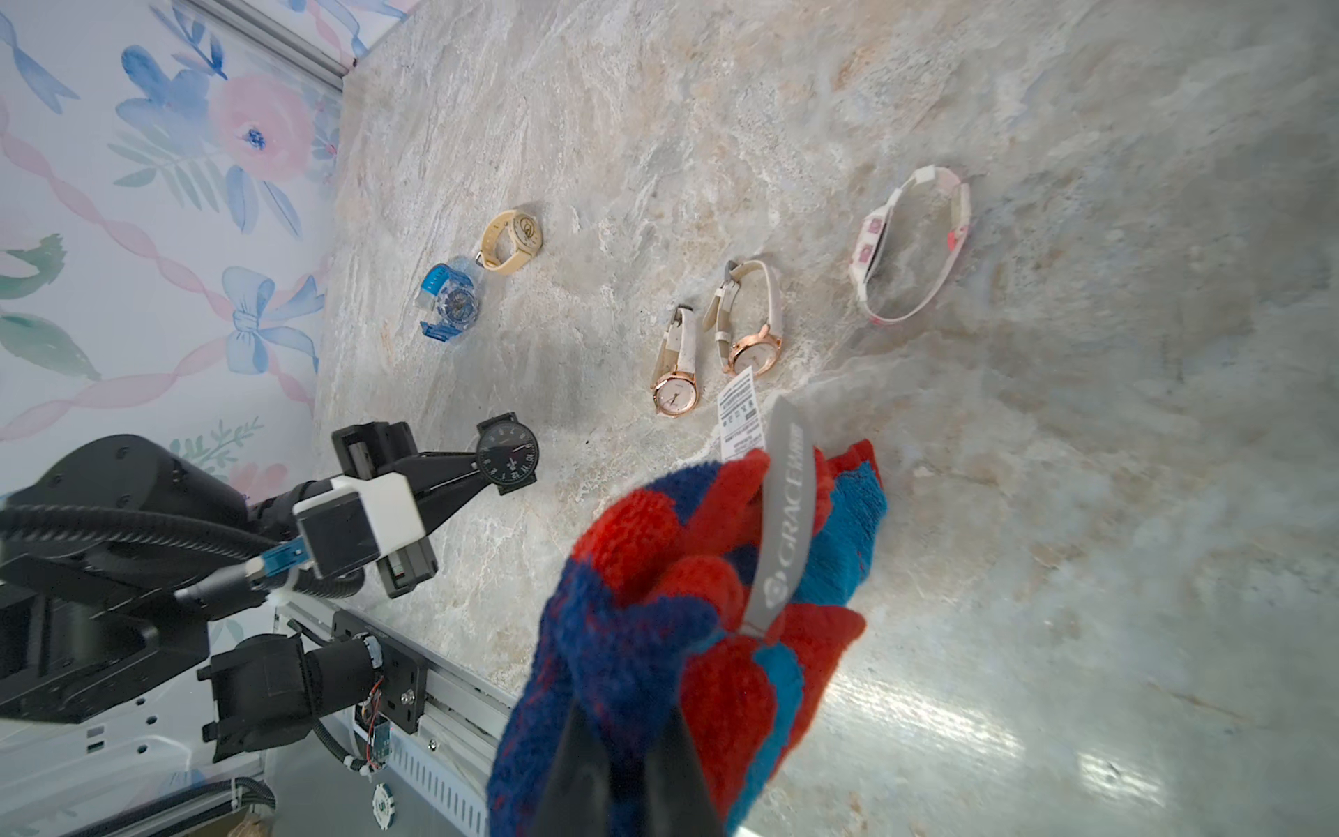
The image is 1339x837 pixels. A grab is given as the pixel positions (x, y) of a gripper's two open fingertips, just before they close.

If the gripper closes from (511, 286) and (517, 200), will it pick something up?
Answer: Yes

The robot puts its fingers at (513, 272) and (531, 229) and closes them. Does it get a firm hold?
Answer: No

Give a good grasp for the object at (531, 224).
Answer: [[506, 286], [515, 202]]

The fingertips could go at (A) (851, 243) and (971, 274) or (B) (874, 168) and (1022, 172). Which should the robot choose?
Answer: A

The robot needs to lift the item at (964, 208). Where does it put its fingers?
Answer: [[849, 241], [984, 261]]

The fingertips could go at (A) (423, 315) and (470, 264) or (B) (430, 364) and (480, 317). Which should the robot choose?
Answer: A

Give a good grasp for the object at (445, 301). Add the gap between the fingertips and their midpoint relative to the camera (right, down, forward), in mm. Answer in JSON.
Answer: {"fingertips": [[435, 345], [470, 270]], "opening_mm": 85, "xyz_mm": [-192, -105, 481]}

